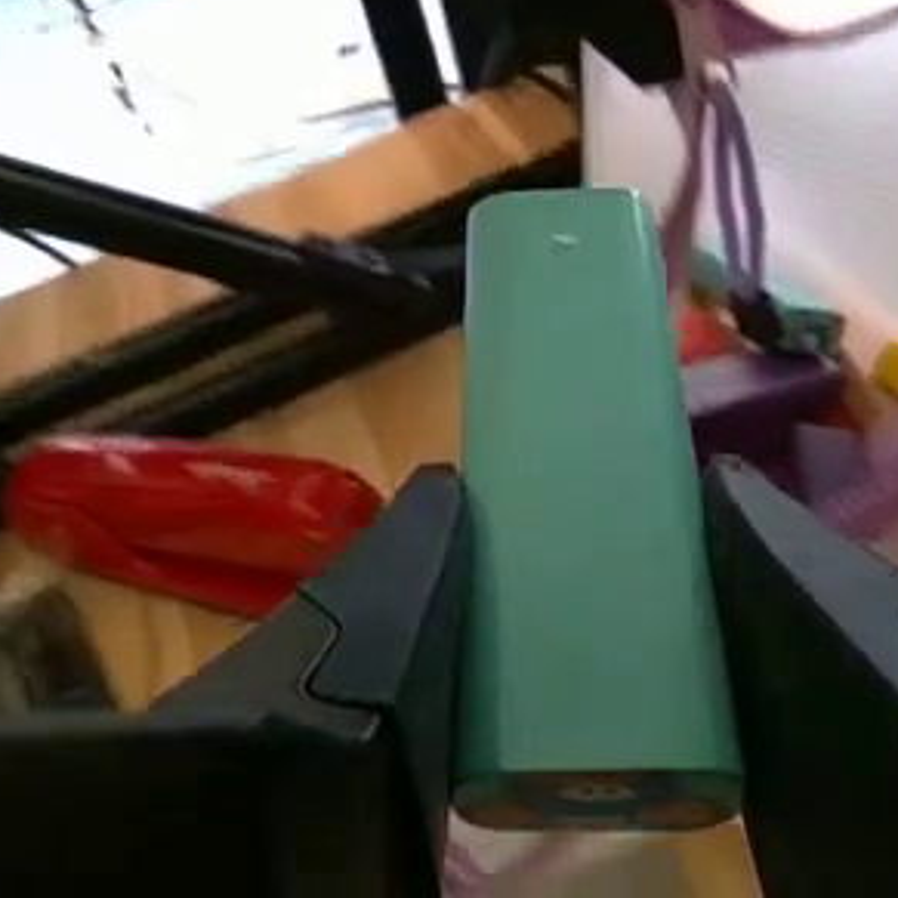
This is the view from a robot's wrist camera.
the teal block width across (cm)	2.3
